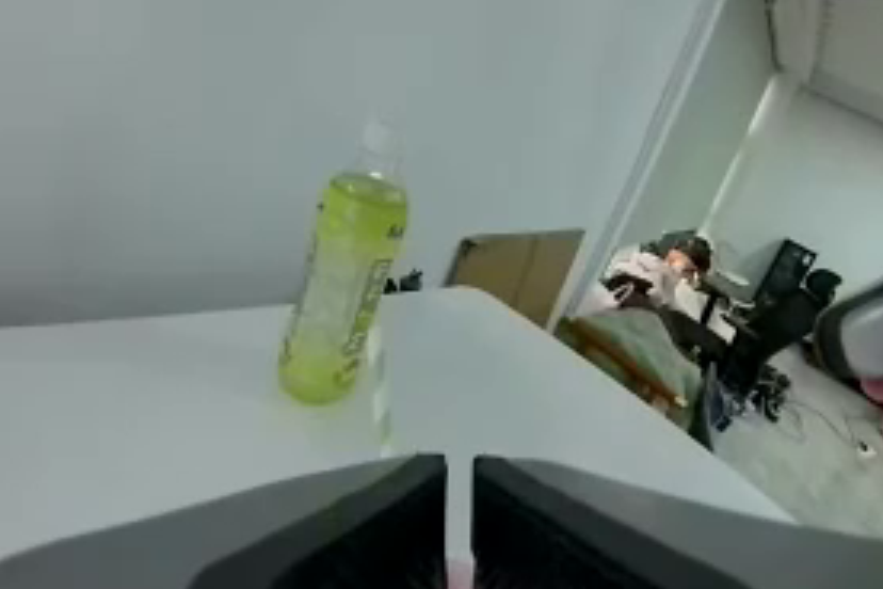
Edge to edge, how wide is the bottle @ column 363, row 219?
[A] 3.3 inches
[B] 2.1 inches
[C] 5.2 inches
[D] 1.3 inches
B
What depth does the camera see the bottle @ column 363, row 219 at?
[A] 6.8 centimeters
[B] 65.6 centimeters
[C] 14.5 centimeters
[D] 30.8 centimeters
D
